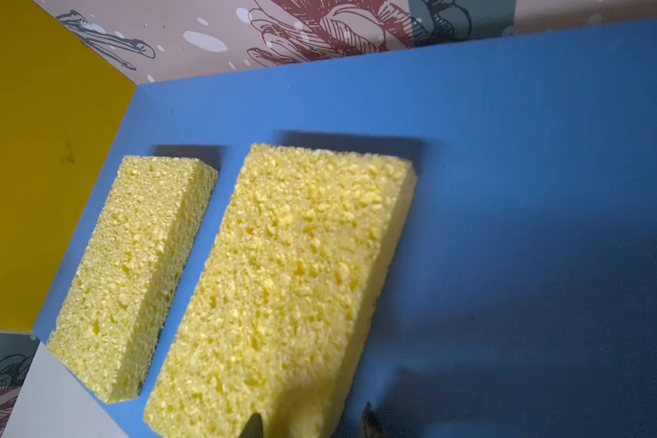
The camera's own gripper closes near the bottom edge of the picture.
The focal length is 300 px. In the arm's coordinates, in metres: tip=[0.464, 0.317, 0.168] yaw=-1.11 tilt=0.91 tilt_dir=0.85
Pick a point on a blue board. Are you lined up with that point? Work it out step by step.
Blue board: at (547, 377)
Spot straight below the gripper: (312, 427)
Gap right in the image ≈ 0.066 m
Gap up in the image ≈ 0.015 m
Image right, in the arm's axes = (cos(yaw), sin(yaw)) = (cos(-1.11), sin(-1.11)) = (0.445, -0.896)
Image up, in the arm's axes = (-sin(yaw), cos(yaw)) = (0.896, 0.445)
Move = gap right × image right + gap up × image up = 0.066 × (0.445, -0.896) + 0.015 × (0.896, 0.445) = (0.043, -0.052) m
Target = tip + move = (0.464, 0.317) + (0.043, -0.052) = (0.507, 0.265) m
Distance to move = √(0.043² + (-0.052)²) = 0.067 m
Lined up (within 0.02 m)? 0.067 ≥ 0.02, so no
